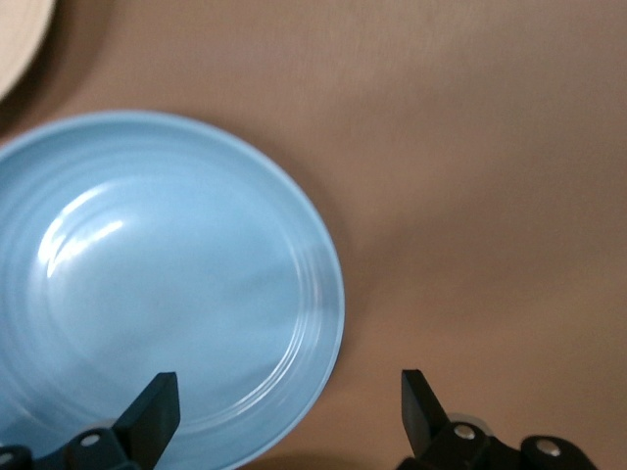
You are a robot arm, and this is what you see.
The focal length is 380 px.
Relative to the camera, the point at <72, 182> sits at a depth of 189 millimeters.
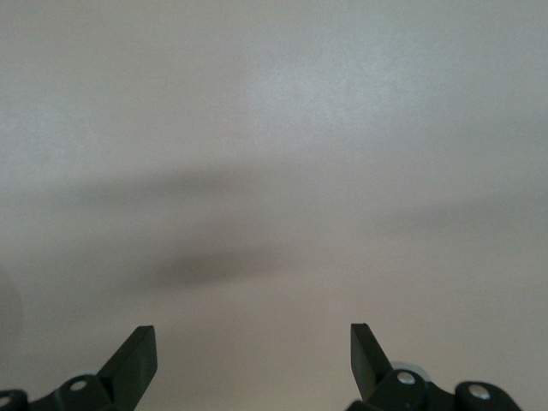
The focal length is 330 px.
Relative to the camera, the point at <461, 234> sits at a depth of 378 millimeters.
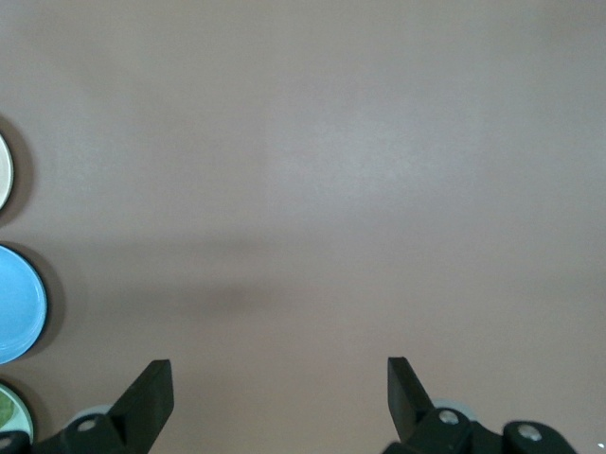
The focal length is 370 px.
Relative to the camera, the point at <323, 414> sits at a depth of 619 millimeters.
